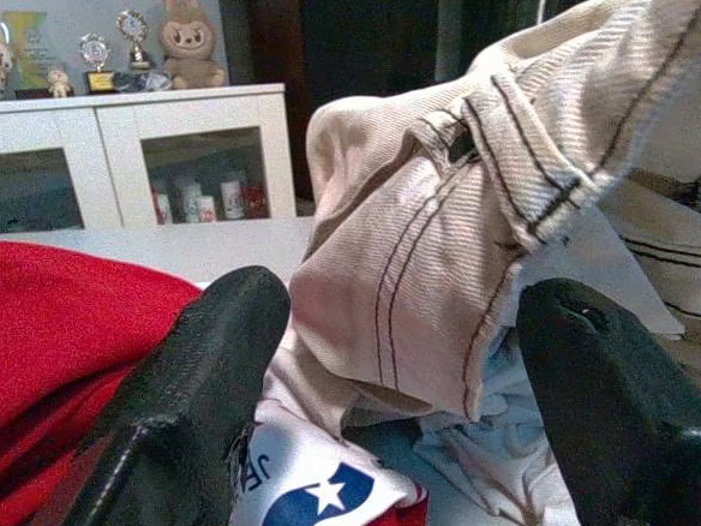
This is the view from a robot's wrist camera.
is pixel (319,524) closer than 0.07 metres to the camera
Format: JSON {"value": false}
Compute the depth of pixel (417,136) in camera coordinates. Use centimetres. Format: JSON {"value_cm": 12.5}
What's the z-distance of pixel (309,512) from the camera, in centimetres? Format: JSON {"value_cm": 15.5}
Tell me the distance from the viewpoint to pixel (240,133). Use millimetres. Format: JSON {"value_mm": 1042}
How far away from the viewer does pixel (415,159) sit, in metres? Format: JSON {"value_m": 0.127}
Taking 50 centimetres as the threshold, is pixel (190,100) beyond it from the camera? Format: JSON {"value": true}
